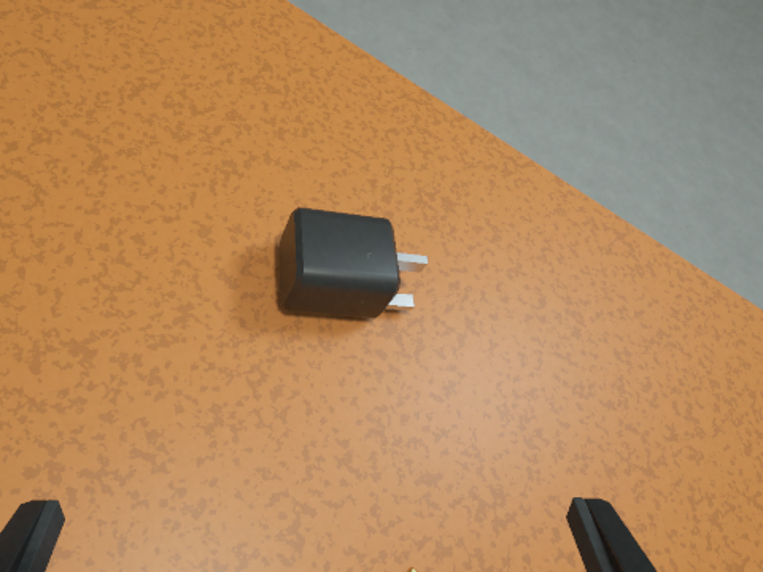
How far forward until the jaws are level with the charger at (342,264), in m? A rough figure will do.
It's 0.15 meters.
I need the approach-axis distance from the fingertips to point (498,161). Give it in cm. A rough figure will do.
Approx. 28 centimeters.
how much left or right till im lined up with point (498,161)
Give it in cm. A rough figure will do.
11 centimeters right, roughly.
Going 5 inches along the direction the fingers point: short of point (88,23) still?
Yes
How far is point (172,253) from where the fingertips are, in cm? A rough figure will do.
The fingertips are 19 centimeters from point (172,253).
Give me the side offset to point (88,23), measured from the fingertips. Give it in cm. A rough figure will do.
It comes to 12 centimeters left.
